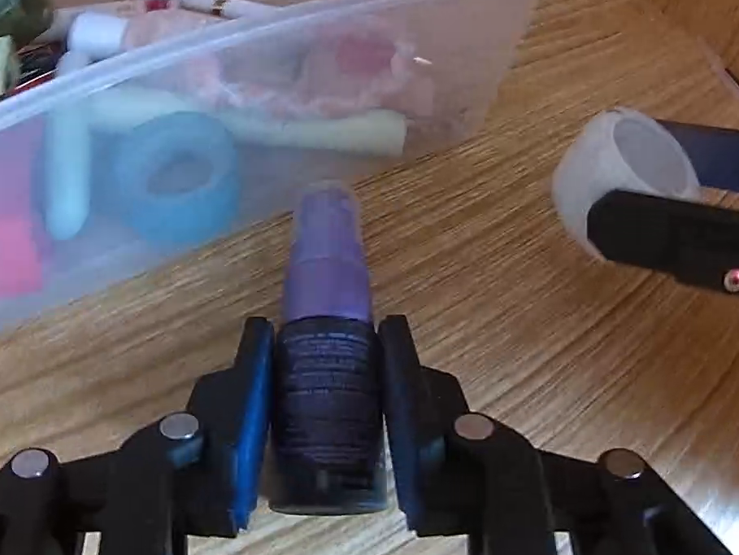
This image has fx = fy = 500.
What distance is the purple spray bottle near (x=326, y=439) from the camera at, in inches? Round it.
Roughly 4 in.
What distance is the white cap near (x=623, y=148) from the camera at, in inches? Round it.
Roughly 5 in.
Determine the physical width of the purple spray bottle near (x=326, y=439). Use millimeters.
I'd estimate 23 mm.
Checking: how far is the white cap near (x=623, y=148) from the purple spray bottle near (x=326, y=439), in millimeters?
I get 105 mm.
